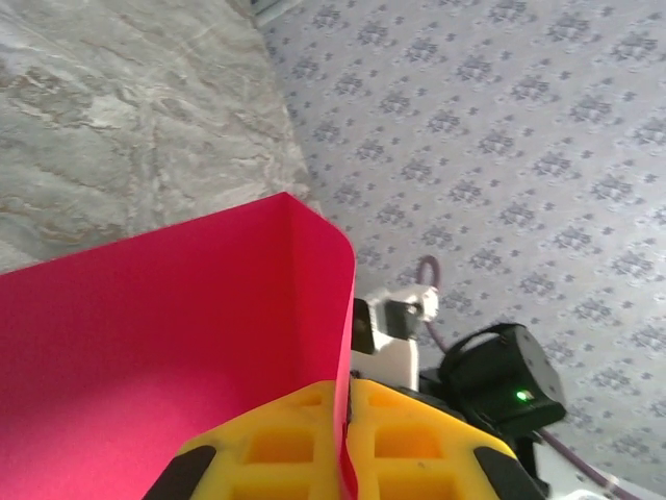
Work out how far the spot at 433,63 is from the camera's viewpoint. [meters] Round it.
0.63 meters
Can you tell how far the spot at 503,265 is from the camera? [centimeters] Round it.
65 centimeters
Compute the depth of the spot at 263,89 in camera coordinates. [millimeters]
625 millimeters
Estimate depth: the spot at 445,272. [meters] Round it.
0.69 meters
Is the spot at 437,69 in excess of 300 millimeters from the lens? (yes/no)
yes
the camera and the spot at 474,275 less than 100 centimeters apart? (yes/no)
yes
